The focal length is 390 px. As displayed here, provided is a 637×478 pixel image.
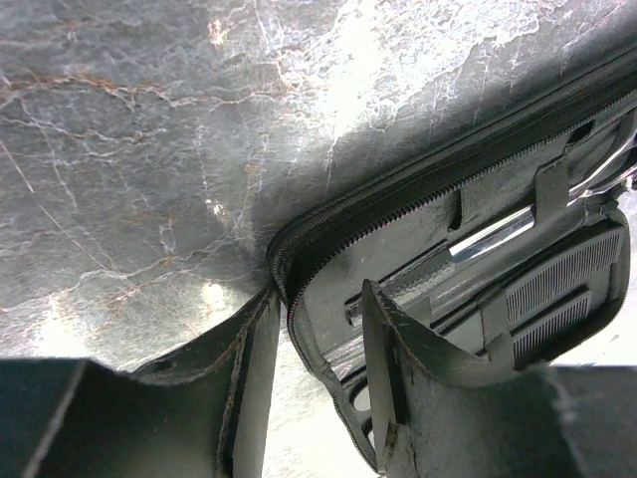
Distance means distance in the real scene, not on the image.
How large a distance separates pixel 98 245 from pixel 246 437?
0.209 feet

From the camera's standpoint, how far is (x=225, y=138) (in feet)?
0.339

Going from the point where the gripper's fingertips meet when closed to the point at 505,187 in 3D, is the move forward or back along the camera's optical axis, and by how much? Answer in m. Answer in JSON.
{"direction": "forward", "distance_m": 0.025}

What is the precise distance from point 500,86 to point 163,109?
117mm

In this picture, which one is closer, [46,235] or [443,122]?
[46,235]

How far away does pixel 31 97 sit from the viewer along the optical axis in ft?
0.254

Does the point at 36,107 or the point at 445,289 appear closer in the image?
the point at 36,107

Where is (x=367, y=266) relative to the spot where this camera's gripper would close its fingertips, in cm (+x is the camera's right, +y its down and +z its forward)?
(2.0, -0.8, 1.5)

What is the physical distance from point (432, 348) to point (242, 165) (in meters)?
0.070

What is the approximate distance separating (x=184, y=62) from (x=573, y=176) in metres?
0.192

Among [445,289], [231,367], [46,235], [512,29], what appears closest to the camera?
[231,367]

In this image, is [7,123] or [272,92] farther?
[272,92]

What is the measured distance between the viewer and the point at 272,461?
0.851 ft

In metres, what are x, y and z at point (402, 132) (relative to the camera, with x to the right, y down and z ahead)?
(0.027, -0.037, 0.133)

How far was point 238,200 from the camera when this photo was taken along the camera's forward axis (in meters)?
0.117

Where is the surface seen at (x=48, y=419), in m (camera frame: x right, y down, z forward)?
(-0.022, 0.014, 0.031)

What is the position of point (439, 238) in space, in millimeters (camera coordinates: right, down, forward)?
(52, -1, 177)

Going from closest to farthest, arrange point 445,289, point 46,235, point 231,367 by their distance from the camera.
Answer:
point 231,367
point 46,235
point 445,289

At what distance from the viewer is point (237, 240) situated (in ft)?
0.415

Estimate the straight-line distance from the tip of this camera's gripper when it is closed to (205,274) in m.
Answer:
0.043

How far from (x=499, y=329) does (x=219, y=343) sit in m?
0.216

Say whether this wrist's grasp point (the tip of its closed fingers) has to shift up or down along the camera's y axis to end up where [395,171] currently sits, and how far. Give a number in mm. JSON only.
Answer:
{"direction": "up", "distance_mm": 43}

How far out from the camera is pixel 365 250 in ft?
0.519

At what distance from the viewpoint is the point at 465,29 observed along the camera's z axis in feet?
0.390

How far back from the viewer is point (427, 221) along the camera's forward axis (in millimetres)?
166

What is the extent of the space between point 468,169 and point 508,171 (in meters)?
0.040

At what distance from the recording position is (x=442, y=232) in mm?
175
